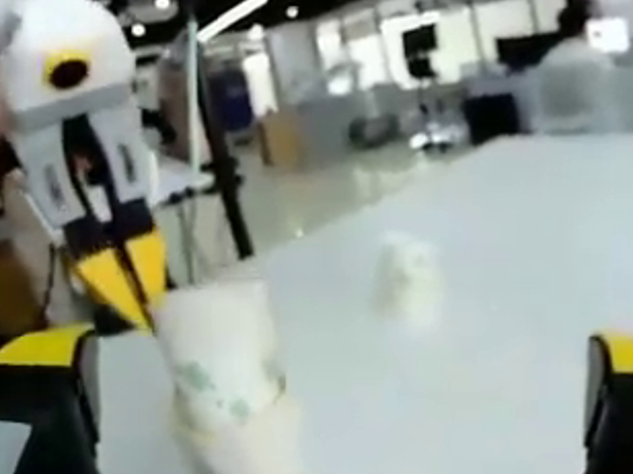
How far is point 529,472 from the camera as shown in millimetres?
230

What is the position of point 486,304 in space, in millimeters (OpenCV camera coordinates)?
(177, 78, 438)

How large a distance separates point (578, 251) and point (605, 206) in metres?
0.157

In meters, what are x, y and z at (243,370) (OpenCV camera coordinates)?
(-0.037, 0.069, 0.213)

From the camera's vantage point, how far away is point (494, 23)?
4802 mm

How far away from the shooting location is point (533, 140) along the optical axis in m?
1.091

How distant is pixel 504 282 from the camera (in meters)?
0.470

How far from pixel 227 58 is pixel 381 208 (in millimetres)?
4945

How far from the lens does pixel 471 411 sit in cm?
30.3

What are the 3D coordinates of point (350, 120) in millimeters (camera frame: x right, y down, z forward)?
(432, -1486, 5402)

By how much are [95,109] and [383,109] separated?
17.959ft

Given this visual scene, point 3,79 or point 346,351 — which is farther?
point 346,351

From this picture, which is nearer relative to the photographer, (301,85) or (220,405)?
(220,405)

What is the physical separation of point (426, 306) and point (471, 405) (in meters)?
0.171

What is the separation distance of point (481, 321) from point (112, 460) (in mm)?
370

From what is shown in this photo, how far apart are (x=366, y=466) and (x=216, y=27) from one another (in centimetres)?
565.6

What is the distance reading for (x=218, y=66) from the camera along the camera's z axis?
5003mm

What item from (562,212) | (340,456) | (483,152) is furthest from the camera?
(483,152)

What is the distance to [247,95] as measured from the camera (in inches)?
201.00

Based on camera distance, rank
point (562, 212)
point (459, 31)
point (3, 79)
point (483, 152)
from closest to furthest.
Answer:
point (3, 79) → point (562, 212) → point (483, 152) → point (459, 31)

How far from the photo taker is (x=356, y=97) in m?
5.319

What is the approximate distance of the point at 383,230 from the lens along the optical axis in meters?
0.728
